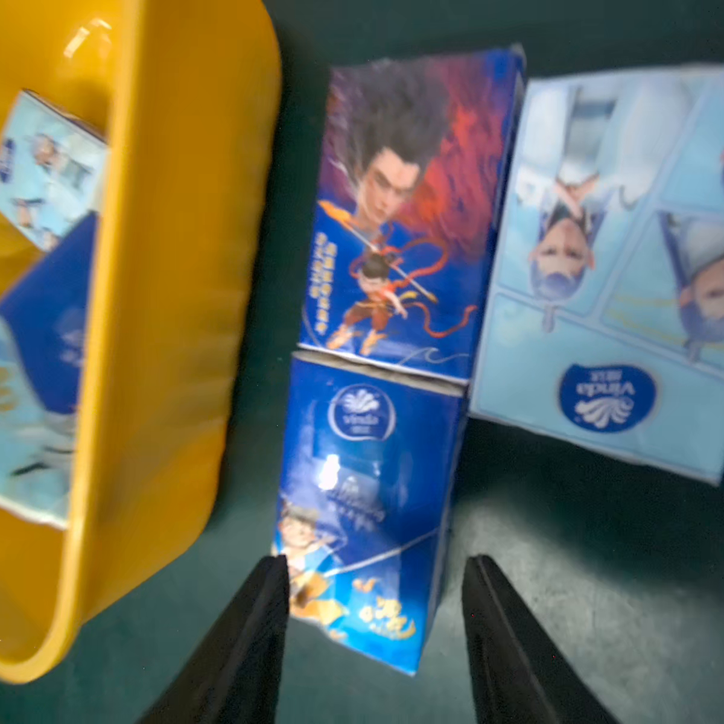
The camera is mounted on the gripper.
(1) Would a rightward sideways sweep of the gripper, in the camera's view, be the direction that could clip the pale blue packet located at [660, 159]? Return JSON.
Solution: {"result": "yes"}
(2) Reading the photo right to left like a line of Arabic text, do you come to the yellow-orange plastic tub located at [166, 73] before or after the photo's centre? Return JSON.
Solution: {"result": "after"}
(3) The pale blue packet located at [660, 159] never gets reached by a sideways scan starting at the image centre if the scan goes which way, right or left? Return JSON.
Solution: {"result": "left"}
